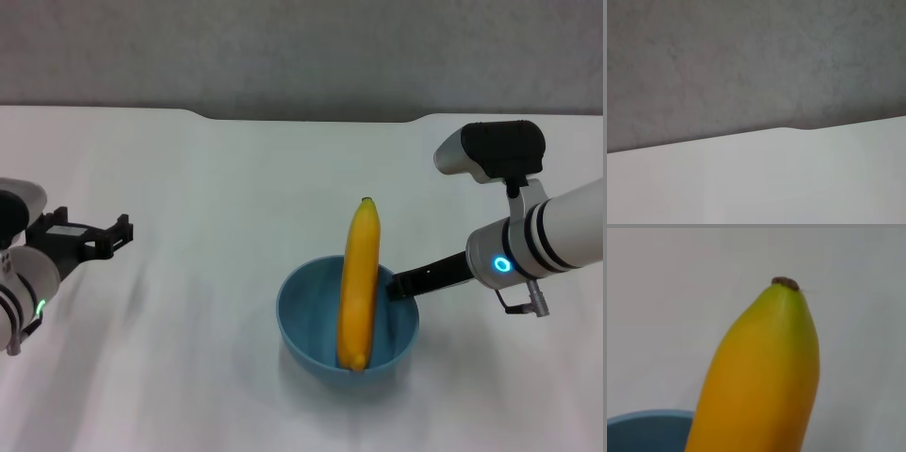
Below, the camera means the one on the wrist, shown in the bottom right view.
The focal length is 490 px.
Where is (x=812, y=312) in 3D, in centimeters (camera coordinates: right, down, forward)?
(3.6, -1.8, 31.8)

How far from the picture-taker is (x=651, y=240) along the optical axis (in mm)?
382

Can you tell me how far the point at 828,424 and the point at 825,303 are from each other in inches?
3.19

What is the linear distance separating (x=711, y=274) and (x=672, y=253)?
0.04m

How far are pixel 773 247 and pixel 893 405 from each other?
14.1cm

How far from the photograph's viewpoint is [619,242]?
0.39 m

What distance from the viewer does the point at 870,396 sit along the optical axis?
28.3 centimetres

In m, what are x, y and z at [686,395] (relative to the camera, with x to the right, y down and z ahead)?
(-0.045, 0.036, 0.310)

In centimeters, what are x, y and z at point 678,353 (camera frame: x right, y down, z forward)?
(-5.2, 0.9, 32.6)

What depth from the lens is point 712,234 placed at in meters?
0.37

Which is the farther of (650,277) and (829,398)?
(650,277)

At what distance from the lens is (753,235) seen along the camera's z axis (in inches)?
14.18

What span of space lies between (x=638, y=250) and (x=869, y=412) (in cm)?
21.7

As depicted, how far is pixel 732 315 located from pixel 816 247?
75mm

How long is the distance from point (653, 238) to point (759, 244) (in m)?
0.09

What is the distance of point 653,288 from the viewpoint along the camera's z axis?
35.9 centimetres

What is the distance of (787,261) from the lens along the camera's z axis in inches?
13.46

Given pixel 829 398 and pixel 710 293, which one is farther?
pixel 710 293

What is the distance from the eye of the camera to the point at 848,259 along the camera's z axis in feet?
1.08

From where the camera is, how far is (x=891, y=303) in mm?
308

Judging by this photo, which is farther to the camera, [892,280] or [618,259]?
[618,259]
